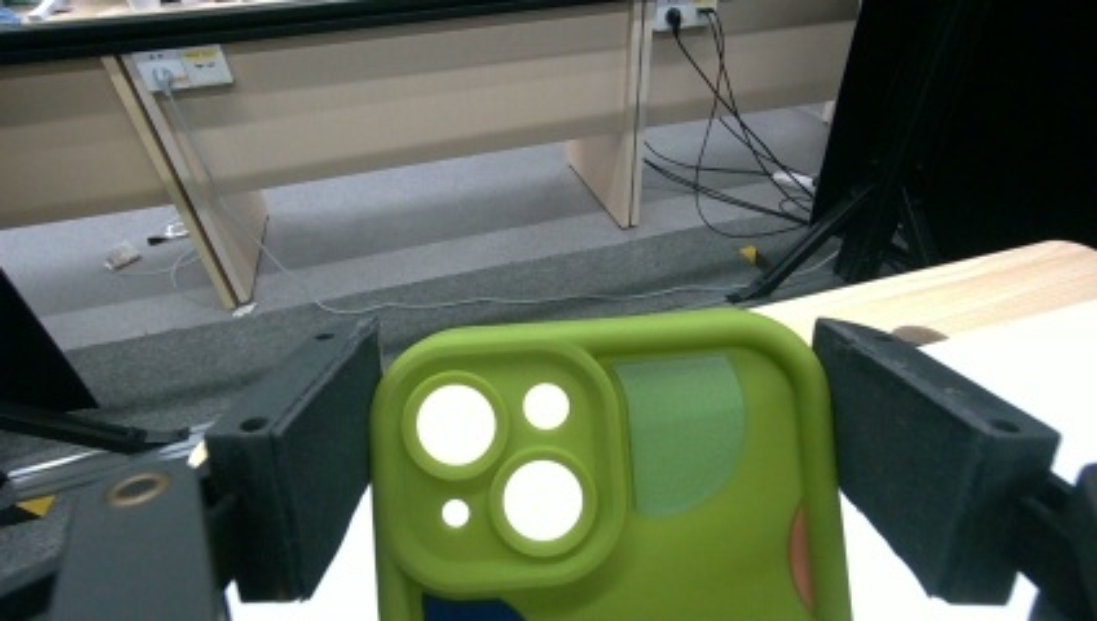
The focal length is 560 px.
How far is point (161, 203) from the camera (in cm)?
138.1
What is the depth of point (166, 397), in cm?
133.8
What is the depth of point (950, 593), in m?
0.072
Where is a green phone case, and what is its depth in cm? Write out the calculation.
Pixel: (609, 492)
Endpoints: (373, 480), (831, 462)
Apparent size = √((831 − 373)² + (480 − 462)²) = 458 px
Real size ≈ 7.3 cm
Depth = focal length × real size / apparent size = 560 × 7.3 / 458 = 8.9 cm
